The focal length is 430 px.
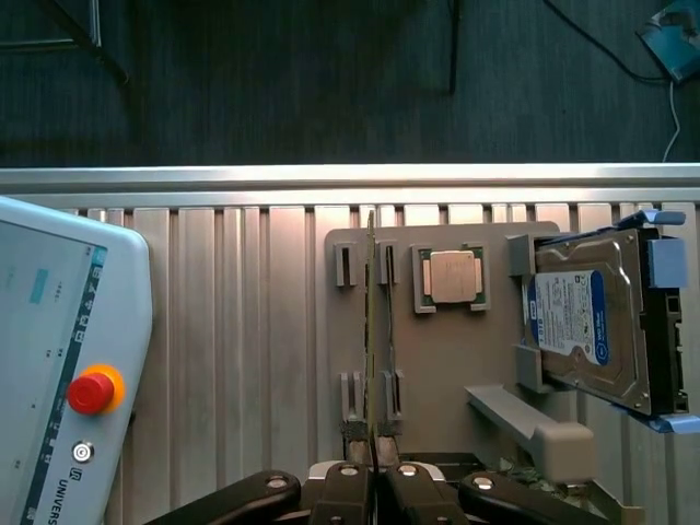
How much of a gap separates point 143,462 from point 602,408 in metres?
0.41

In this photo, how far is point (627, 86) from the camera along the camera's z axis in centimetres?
130.6

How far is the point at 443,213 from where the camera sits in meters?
0.39

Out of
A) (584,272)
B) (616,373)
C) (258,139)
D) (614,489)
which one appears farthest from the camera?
(258,139)

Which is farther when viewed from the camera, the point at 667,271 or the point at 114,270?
the point at 114,270

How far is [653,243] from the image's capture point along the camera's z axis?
0.738ft

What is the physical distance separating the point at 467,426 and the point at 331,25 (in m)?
1.25

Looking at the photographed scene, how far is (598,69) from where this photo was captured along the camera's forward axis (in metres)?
1.30

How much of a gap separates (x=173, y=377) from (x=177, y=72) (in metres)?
1.14

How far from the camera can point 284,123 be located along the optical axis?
123.5 cm

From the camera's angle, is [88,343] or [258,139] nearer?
[88,343]

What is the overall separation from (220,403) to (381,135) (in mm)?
1030

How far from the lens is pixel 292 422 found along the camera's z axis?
14.56 inches

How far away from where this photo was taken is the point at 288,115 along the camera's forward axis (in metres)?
1.24

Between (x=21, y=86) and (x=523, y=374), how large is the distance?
1.50 meters

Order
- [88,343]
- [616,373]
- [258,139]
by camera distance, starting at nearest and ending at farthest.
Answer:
1. [616,373]
2. [88,343]
3. [258,139]

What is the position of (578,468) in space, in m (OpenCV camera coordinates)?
(0.125, 0.110, 0.232)

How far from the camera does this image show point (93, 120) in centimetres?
121.0

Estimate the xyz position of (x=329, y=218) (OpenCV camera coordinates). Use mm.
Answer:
(-17, -44, 382)

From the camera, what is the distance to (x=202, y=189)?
1.258 ft

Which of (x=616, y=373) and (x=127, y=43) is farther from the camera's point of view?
(x=127, y=43)

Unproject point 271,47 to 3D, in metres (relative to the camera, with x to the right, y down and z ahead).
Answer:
(-0.226, -0.643, 1.250)

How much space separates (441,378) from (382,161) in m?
0.96
